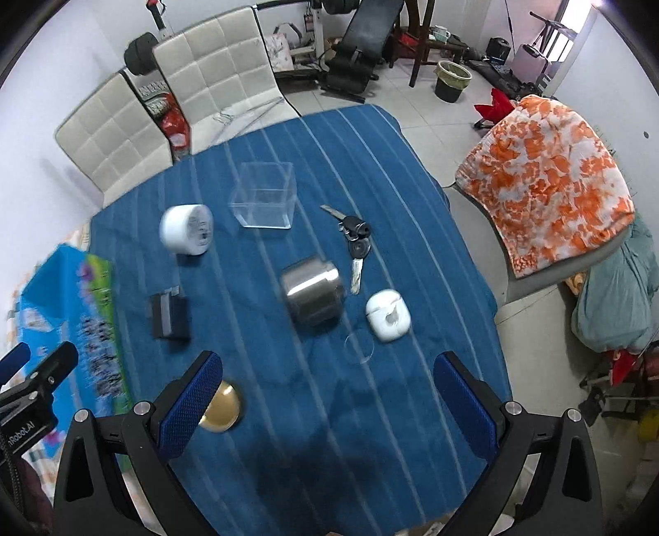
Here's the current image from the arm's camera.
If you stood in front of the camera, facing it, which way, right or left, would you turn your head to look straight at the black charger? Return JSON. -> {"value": "right"}
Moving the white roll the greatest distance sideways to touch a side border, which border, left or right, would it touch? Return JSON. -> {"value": "right"}
